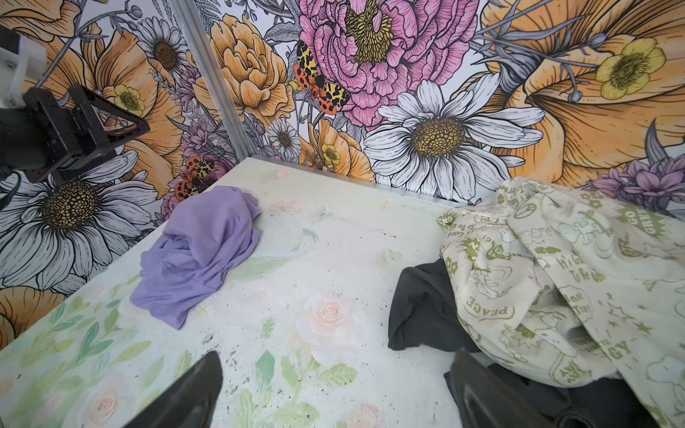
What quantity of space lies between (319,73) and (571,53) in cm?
42.9

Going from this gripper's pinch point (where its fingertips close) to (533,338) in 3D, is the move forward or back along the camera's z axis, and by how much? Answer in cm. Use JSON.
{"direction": "forward", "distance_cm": 14.7}

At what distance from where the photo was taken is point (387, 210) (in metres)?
0.553

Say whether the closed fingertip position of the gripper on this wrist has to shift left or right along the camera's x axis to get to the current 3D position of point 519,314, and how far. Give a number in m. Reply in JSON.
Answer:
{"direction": "right", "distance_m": 0.193}

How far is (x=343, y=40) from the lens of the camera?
473 mm

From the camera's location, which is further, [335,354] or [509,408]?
[335,354]

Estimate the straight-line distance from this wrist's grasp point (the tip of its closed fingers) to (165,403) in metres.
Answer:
0.054

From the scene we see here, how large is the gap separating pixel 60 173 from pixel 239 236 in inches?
10.61

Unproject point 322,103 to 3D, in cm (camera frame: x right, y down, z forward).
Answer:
(-3.2, -28.0, 58.7)

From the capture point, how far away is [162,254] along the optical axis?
0.512 metres

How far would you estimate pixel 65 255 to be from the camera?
540 mm

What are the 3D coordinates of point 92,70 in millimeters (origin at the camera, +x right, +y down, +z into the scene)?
(-507, -306, 500)

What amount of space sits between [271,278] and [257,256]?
74 millimetres

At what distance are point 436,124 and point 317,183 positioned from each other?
1.058 feet

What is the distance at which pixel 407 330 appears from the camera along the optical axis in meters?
0.350

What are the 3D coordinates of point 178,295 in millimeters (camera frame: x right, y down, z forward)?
(-300, 125, 459)

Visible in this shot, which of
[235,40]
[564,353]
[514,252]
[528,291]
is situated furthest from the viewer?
[235,40]

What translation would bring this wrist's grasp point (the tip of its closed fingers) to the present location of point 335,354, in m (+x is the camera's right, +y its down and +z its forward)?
(0.000, 0.134, 0.273)

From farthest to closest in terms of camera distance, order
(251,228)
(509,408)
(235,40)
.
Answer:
(235,40) → (251,228) → (509,408)

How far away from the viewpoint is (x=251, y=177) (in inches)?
28.84

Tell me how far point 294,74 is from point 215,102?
31.0 cm

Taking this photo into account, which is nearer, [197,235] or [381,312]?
[381,312]

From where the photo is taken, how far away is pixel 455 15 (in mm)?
368

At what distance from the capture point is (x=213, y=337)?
0.414 m

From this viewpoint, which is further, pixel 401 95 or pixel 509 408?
pixel 401 95

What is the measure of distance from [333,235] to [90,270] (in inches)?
23.57

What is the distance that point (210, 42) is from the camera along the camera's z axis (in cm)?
64.9
